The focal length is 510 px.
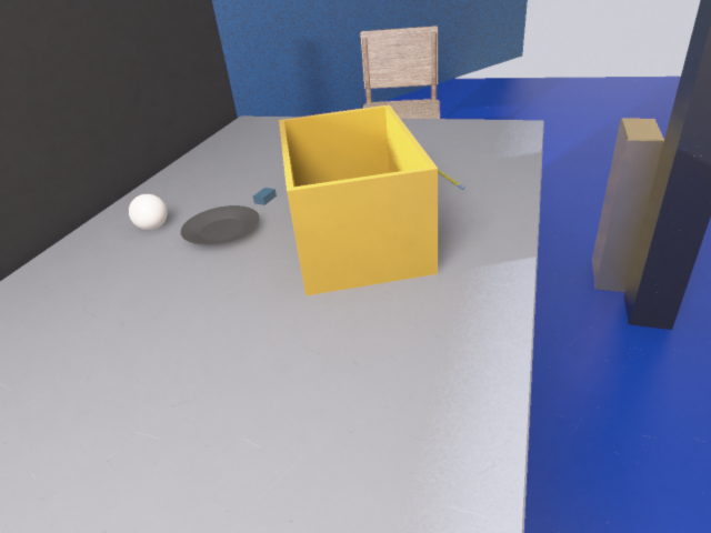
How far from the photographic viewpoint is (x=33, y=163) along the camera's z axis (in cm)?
92.0

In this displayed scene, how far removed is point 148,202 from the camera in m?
0.930

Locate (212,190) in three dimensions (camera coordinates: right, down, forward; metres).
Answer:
(-0.305, -0.163, 1.095)

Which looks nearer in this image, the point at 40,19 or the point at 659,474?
the point at 40,19

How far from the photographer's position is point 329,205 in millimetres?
679

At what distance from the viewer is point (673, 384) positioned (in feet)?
5.545

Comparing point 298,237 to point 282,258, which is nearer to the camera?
point 298,237

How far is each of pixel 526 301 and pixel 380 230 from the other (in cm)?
22.1

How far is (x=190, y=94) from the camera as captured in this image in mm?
1320

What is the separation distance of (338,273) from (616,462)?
120.6cm

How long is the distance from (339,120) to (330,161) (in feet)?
0.257

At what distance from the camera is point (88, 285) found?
0.827 metres

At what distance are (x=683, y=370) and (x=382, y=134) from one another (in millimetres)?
1455

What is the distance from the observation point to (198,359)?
2.167 feet

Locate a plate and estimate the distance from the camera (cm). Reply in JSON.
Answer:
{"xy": [220, 224], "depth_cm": 95.3}

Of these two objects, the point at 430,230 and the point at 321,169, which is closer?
the point at 430,230

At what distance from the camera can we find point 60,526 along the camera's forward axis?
0.485 m

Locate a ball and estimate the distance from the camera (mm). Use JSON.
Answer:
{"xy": [148, 212], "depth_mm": 927}

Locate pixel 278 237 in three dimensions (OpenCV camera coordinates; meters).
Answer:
(-0.136, -0.052, 0.904)
